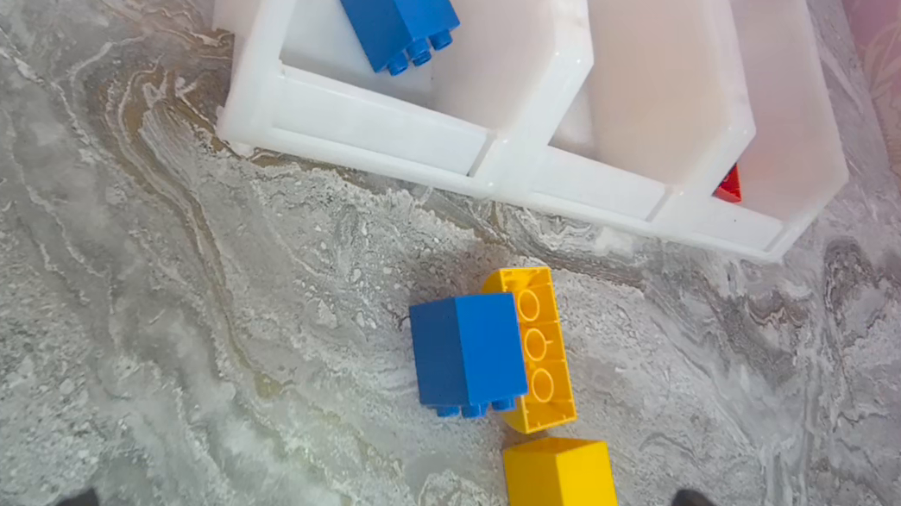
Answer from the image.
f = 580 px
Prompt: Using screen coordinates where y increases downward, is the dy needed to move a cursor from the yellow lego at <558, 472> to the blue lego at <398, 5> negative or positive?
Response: Negative

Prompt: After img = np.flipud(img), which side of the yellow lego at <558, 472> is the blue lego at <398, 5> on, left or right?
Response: Left

